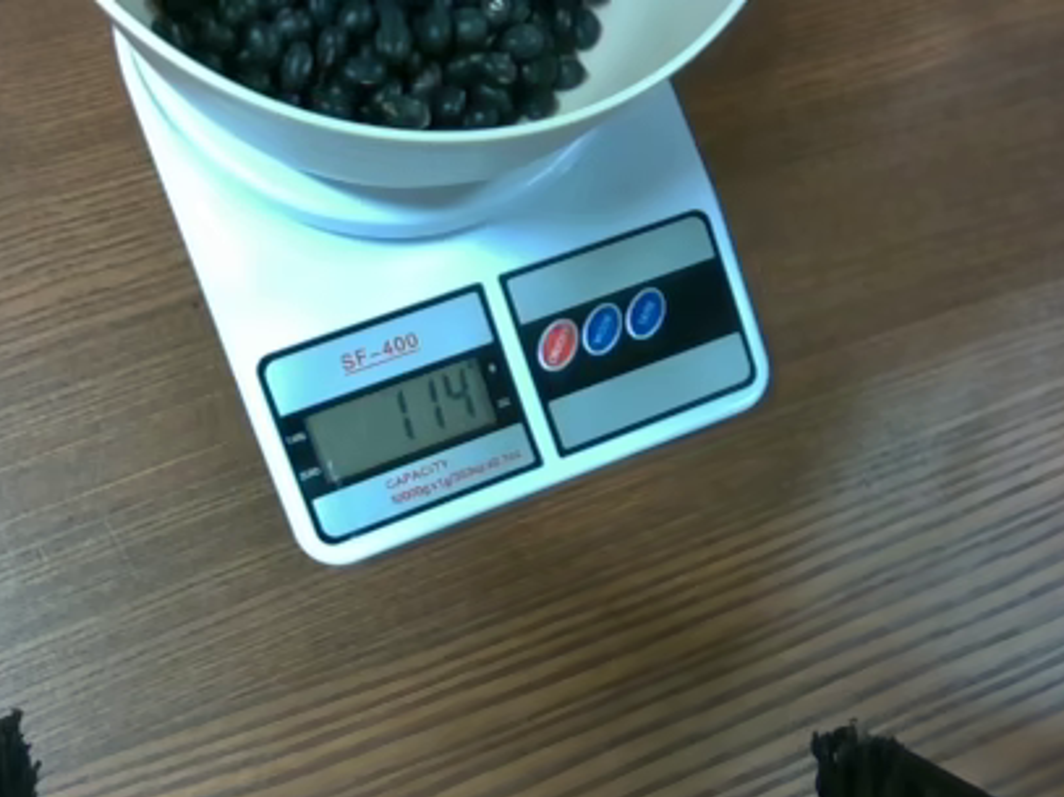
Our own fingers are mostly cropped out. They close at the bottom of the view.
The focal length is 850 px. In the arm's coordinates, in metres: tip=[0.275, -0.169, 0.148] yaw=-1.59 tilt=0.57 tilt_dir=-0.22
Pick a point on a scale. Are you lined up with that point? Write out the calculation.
Scale: at (487, 330)
Going straight down, the gripper lands at: (376, 637)
Error right in the image ≈ 0.029 m
Error up in the image ≈ 0.089 m
Image right, in the arm's axes = (cos(yaw), sin(yaw)) = (cos(-1.59), sin(-1.59)) = (-0.019, -1.000)
Image up, in the arm's axes = (-sin(yaw), cos(yaw)) = (1.000, -0.019)
Move = error right · image right + error up · image up = 0.029 · (-0.019, -1.000) + 0.089 · (1.000, -0.019) = (0.088, -0.031) m
Target = tip + move = (0.275, -0.169) + (0.088, -0.031) = (0.363, -0.200) m
Length of the move = √(0.088² + (-0.031)²) = 0.093 m
Lined up (within 0.02 m)? 0.093 ≥ 0.02, so no
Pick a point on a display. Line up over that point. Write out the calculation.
Display: at (419, 414)
Going straight down, the gripper lands at: (376, 637)
Error right in the image ≈ 0.011 m
Error up in the image ≈ 0.064 m
Image right, in the arm's axes = (cos(yaw), sin(yaw)) = (cos(-1.59), sin(-1.59)) = (-0.019, -1.000)
Image up, in the arm's axes = (-sin(yaw), cos(yaw)) = (1.000, -0.019)
Move = error right · image right + error up · image up = 0.011 · (-0.019, -1.000) + 0.064 · (1.000, -0.019) = (0.064, -0.012) m
Target = tip + move = (0.275, -0.169) + (0.064, -0.012) = (0.339, -0.181) m
Length of the move = √(0.064² + (-0.012)²) = 0.065 m
Lined up already (within 0.02 m)? 0.065 ≥ 0.02, so no
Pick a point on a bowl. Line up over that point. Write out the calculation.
Bowl: at (349, 152)
Going straight down, the gripper lands at: (376, 637)
Error right in the image ≈ -0.011 m
Error up in the image ≈ 0.106 m
Image right, in the arm's axes = (cos(yaw), sin(yaw)) = (cos(-1.59), sin(-1.59)) = (-0.019, -1.000)
Image up, in the arm's axes = (-sin(yaw), cos(yaw)) = (1.000, -0.019)
Move = error right · image right + error up · image up = -0.011 · (-0.019, -1.000) + 0.106 · (1.000, -0.019) = (0.106, 0.009) m
Target = tip + move = (0.275, -0.169) + (0.106, 0.009) = (0.381, -0.160) m
Length of the move = √(0.106² + 0.009²) = 0.106 m
Lined up already (within 0.02 m)? 0.106 ≥ 0.02, so no
